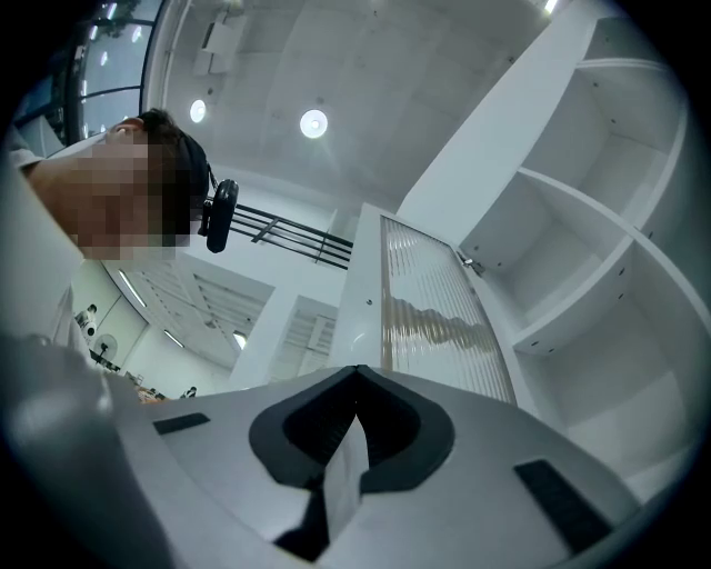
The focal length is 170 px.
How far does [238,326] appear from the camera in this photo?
247.4 centimetres

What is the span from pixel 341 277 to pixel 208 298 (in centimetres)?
219.7

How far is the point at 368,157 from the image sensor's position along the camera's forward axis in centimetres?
351.7

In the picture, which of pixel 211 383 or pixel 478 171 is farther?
pixel 211 383

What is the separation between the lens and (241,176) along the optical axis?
113.73 inches

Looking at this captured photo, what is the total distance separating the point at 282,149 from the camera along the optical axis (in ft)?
10.859

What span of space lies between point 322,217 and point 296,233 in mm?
1343

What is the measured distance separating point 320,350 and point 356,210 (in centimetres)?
284.3

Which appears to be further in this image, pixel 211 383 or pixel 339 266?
pixel 211 383

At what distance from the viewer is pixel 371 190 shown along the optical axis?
13.388ft

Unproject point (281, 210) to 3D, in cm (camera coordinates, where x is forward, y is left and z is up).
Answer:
(302.1, 148.6, 149.0)

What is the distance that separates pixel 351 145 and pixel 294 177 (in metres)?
1.562

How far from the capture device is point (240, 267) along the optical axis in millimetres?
1376

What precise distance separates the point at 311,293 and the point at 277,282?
1.065ft

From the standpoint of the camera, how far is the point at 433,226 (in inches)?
43.60

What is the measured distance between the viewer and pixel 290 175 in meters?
3.447

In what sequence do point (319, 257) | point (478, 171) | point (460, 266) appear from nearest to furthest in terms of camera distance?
point (460, 266), point (478, 171), point (319, 257)

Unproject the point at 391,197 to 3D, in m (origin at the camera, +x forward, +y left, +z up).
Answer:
(4.170, -0.949, 2.376)

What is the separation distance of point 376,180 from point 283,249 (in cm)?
329.3

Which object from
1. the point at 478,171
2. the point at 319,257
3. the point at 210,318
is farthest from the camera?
the point at 210,318

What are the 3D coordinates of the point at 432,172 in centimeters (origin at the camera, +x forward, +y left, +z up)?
(136.0, -73.6, 108.6)

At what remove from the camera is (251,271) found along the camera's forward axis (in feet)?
4.567

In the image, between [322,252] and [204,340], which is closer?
[322,252]
